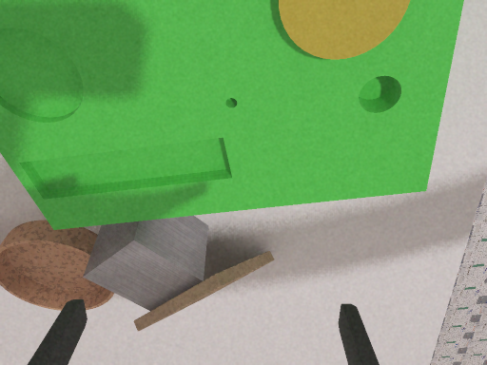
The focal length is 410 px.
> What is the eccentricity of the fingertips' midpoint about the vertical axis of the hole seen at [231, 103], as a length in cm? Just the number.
0.4
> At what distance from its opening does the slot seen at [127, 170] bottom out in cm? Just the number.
0.8
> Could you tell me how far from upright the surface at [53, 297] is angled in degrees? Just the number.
4
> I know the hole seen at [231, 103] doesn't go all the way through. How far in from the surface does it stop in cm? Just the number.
0.7
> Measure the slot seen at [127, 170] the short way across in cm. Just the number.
2.6
